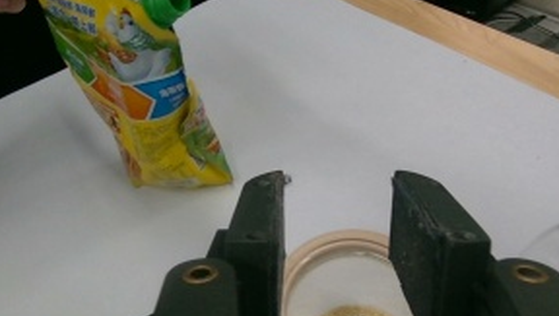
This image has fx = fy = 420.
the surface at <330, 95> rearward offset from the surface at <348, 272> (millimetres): 136
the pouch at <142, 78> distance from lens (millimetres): 278
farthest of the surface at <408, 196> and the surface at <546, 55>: surface at <546, 55>
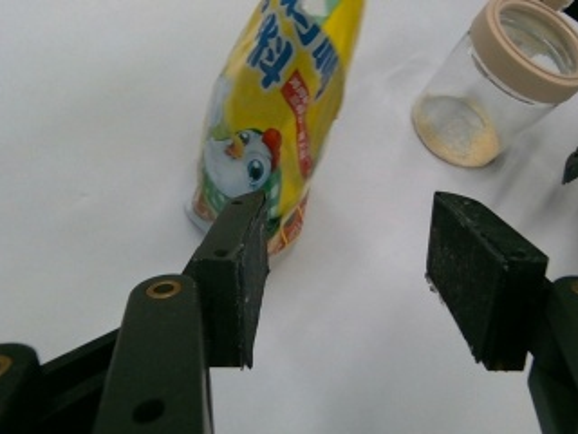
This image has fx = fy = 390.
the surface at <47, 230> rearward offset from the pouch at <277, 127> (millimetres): 59
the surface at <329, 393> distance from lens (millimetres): 212
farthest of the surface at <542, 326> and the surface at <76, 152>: surface at <76, 152>
